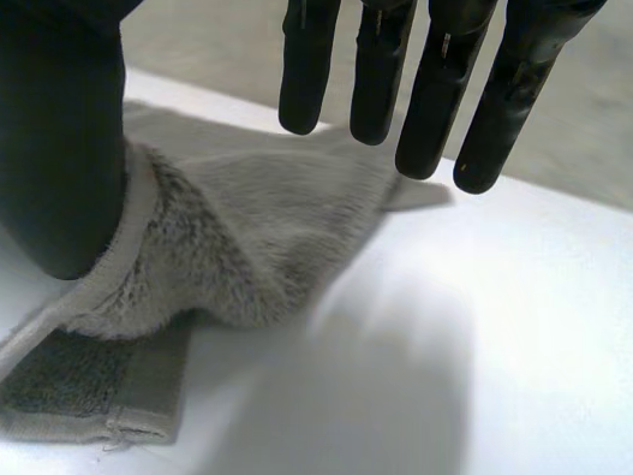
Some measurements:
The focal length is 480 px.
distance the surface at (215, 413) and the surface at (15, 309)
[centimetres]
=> 16 centimetres or so.
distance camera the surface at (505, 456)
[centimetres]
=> Looks like 33 centimetres.
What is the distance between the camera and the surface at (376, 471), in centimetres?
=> It's about 30 centimetres away.
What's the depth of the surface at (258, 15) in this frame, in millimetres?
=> Somewhere near 629 millimetres.
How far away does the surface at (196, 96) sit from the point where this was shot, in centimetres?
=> I'd estimate 64 centimetres.
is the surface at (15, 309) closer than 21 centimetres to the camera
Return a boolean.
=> False
